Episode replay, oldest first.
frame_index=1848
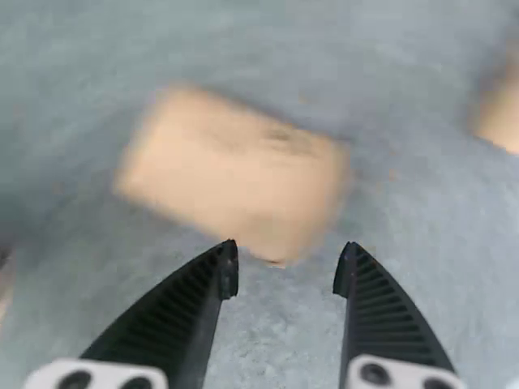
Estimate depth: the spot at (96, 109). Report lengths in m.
0.190
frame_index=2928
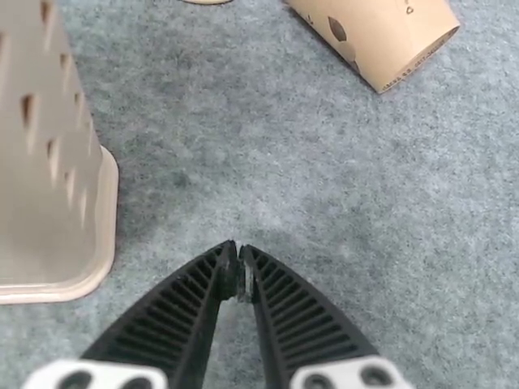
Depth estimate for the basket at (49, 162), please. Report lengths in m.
0.093
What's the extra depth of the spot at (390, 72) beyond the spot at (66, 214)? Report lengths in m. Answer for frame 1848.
0.046
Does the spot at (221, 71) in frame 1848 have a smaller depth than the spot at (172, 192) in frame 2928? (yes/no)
no
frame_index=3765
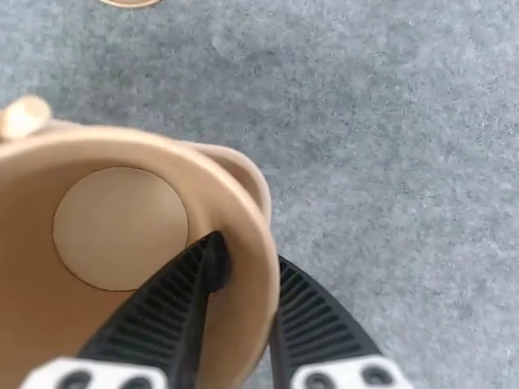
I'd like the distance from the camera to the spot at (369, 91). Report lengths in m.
0.271
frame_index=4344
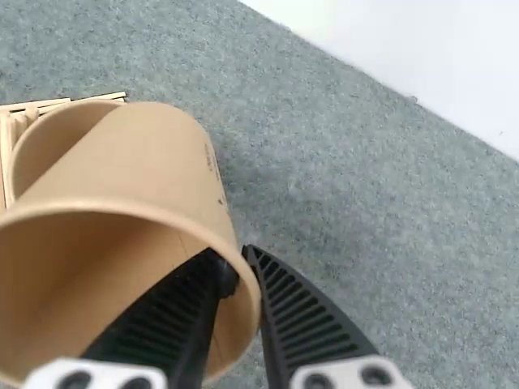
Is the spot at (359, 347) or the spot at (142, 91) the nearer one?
spot at (359, 347)
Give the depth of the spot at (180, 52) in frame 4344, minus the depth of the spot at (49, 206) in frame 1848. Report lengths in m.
0.223
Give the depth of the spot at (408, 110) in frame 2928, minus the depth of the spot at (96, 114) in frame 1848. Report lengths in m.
0.038
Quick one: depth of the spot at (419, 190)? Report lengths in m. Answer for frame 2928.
0.207
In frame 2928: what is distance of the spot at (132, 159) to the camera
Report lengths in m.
0.182
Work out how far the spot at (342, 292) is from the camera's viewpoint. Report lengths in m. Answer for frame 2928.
0.176
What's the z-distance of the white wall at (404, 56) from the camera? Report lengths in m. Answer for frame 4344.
0.472
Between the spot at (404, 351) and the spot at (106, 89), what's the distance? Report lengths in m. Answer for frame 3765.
0.288
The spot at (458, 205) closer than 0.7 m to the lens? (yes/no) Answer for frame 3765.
yes
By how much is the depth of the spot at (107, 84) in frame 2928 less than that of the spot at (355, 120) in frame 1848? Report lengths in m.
0.057
